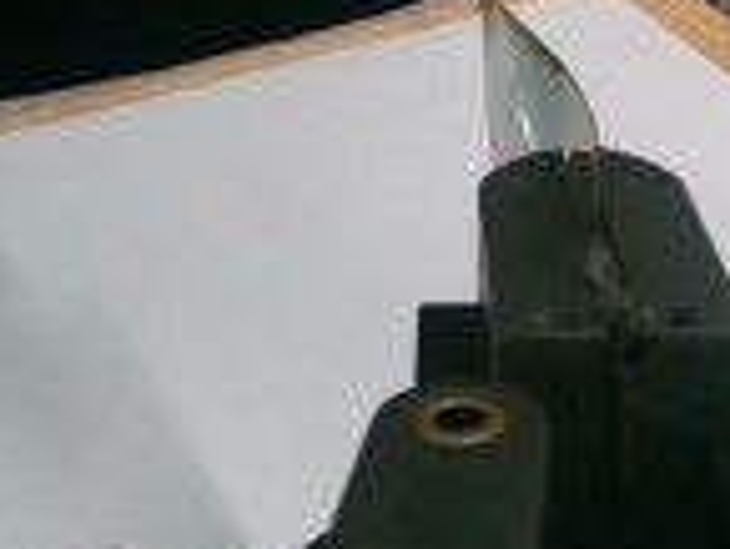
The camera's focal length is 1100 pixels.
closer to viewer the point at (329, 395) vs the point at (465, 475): the point at (465, 475)
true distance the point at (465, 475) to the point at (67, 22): 112.2cm
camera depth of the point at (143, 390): 39.2cm
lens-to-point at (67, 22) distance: 111.4cm
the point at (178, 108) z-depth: 51.0cm
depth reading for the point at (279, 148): 48.9cm
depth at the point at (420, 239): 44.5cm
